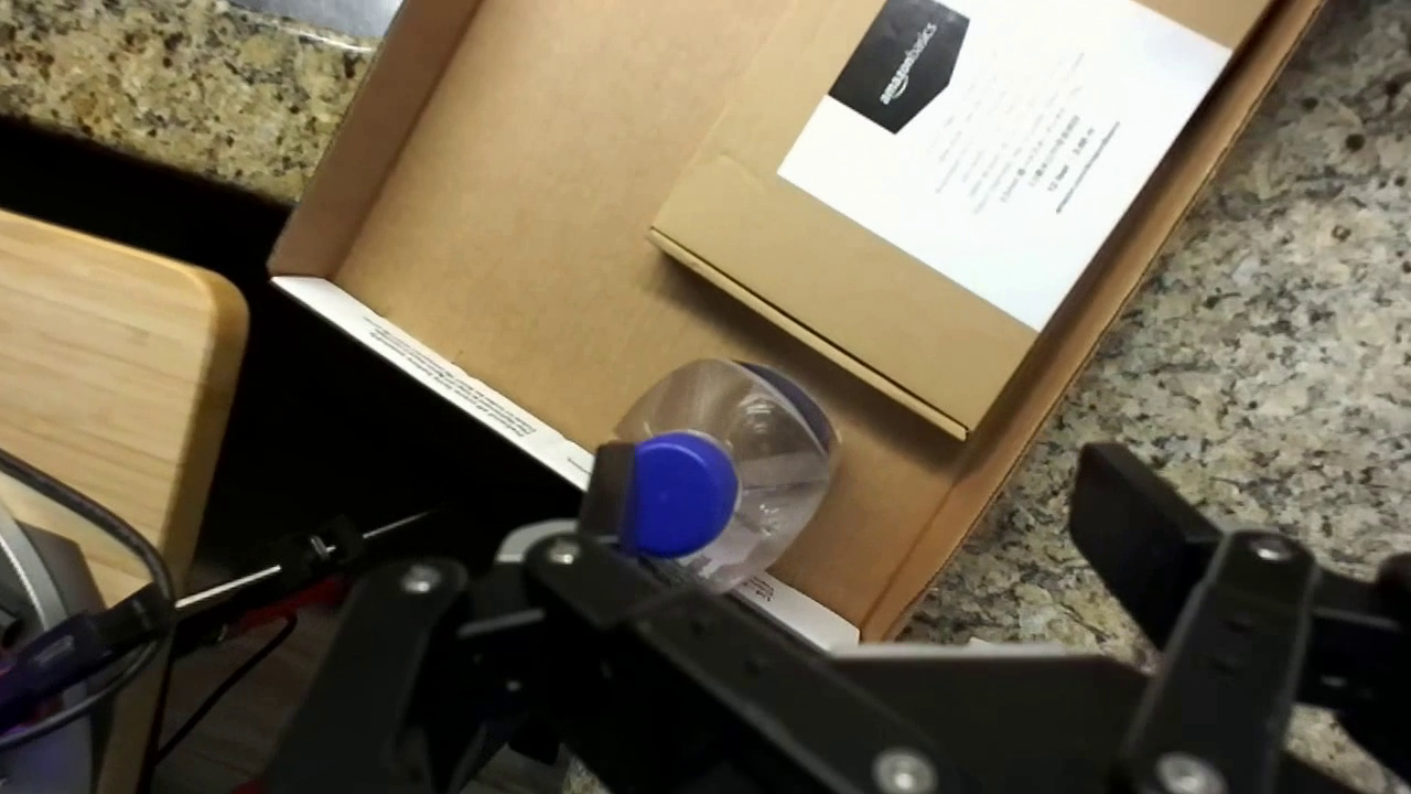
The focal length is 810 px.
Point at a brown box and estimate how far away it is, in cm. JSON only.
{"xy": [467, 249], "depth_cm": 39.8}
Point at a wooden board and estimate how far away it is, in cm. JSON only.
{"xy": [119, 321], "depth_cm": 31.4}
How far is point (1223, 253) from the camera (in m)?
0.337
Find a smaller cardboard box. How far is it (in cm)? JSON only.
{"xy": [928, 158], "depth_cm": 33.1}
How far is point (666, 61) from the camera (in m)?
0.378
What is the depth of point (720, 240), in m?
0.347
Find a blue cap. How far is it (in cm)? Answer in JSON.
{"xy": [684, 470], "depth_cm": 19.4}
